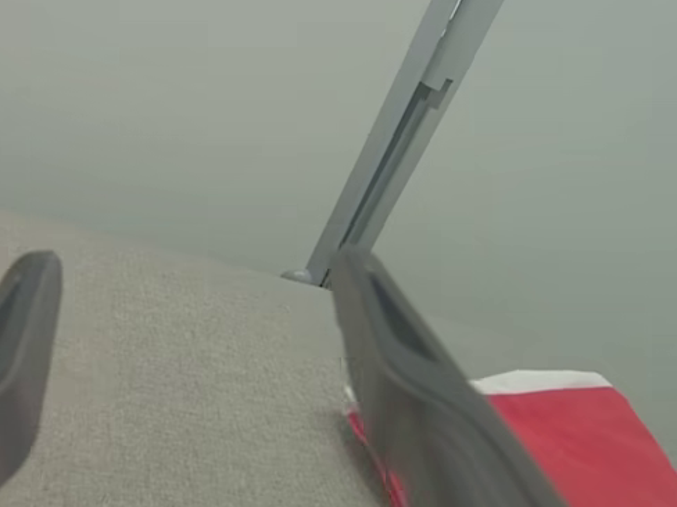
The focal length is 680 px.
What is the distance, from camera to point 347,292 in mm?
100

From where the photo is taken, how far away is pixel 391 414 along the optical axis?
8.3 cm

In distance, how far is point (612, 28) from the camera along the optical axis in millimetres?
778

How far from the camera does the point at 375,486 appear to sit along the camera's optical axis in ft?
1.045

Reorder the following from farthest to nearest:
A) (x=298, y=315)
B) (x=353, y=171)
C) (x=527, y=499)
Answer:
(x=353, y=171)
(x=298, y=315)
(x=527, y=499)

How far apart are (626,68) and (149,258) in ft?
1.992

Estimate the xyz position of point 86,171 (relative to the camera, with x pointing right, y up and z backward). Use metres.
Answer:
(-0.258, 0.085, -0.672)

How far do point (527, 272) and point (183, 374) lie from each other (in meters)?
0.665

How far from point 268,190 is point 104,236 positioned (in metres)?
0.326

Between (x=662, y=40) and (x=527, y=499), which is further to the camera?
(x=662, y=40)

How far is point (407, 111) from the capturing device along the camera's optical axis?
0.768 meters

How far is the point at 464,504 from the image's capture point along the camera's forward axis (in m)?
0.070

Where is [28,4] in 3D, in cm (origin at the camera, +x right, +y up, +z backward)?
(-28.0, 22.8, -57.6)

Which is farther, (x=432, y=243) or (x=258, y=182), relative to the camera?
(x=432, y=243)

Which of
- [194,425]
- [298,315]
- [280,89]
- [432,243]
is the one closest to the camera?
[194,425]

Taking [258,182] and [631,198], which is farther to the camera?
[631,198]

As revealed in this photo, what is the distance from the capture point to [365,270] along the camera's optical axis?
0.332 ft

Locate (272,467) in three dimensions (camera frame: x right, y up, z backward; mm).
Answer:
(-29, -93, -299)

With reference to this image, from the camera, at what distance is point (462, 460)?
0.073 m

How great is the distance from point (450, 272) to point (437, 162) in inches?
6.02

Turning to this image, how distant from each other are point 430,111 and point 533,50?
0.403 feet

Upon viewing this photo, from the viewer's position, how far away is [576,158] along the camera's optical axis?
85.0 centimetres

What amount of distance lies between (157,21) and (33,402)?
608 mm
